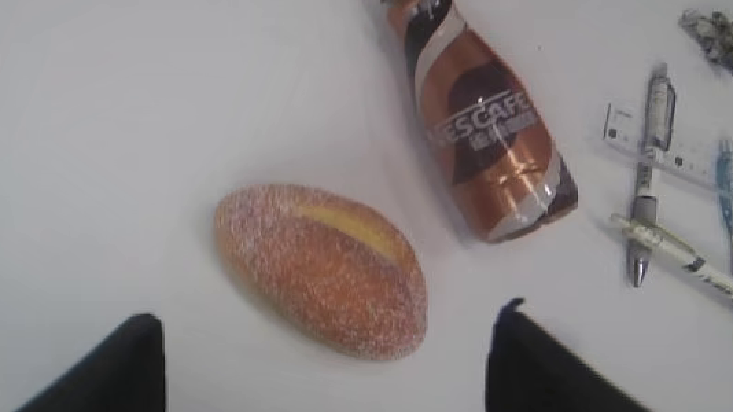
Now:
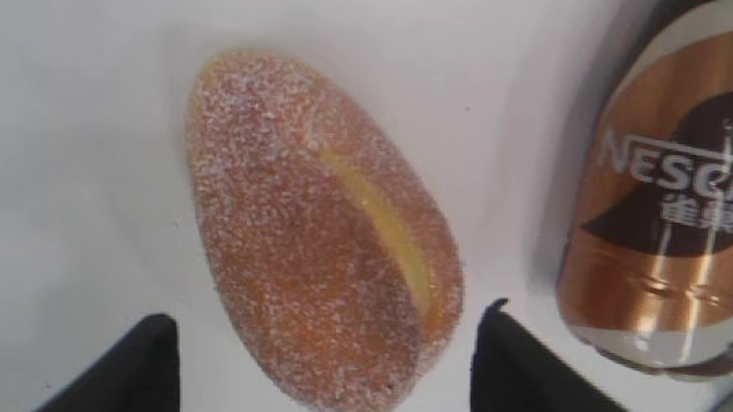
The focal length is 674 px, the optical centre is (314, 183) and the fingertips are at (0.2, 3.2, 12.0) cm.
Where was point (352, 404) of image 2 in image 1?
[388, 325]
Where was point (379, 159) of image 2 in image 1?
[319, 196]
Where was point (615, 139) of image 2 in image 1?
[432, 133]
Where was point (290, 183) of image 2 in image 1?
[286, 228]
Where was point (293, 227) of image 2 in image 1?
[300, 245]
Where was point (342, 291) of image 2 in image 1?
[342, 261]
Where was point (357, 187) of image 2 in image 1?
[318, 213]
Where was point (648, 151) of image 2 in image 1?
[447, 126]
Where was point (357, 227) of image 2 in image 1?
[329, 229]
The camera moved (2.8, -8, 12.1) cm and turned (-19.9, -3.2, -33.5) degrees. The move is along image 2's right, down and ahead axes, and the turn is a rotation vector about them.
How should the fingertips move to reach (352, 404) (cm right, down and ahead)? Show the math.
In image 1: (388, 325)
Lens distortion: small
Corrected for the turn = (388, 325) rotated by (19.9, 3.2, 33.5) degrees = (400, 129)
Parallax in y = 129 - 404 = -275 px
Pixels from centre = 129 - 183 = -54 px
Depth = (focal length * move down - pixels from centre * move ahead) / parallax = (674 * (-8) - (-54) * 12.1) / (-275) = (-5392 - (-653.4)) / (-275) = -4738.6 / (-275) = 17.2 cm
Right of the camera = (x - centre x) * depth / focal length = (352 - 314) * 17.2 / 674 = 1.0 cm
Down from the camera = (y - centre y) * depth / focal length = (404 - 183) * 17.2 / 674 = 5.6 cm
From the fingertips = (right, down, depth) - fingertips = (1.0, 5.6, 17.2) - (0.2, 3.2, 12.0) = (0.8, 2.4, 5.2) cm
Between the fingers? no
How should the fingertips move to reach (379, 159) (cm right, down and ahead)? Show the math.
In image 1: (319, 196)
Lens distortion: small
Corrected for the turn = (319, 196) rotated by (19.9, 3.2, 33.5) degrees = (417, -21)
Parallax in y = -21 - 159 = -180 px
Pixels from centre = -21 - 183 = -204 px
Depth = (focal length * move down - pixels from centre * move ahead) / parallax = (674 * (-8) - (-204) * 12.1) / (-180) = (-5392 - (-2468.4)) / (-180) = -2923.6 / (-180) = 16.2 cm
Right of the camera = (x - centre x) * depth / focal length = (379 - 314) * 16.2 / 674 = 1.6 cm
Down from the camera = (y - centre y) * depth / focal length = (159 - 183) * 16.2 / 674 = -0.6 cm
From the fingertips = (right, down, depth) - fingertips = (1.6, -0.6, 16.2) - (0.2, 3.2, 12.0) = (1.4, -3.8, 4.2) cm
Between the fingers? no
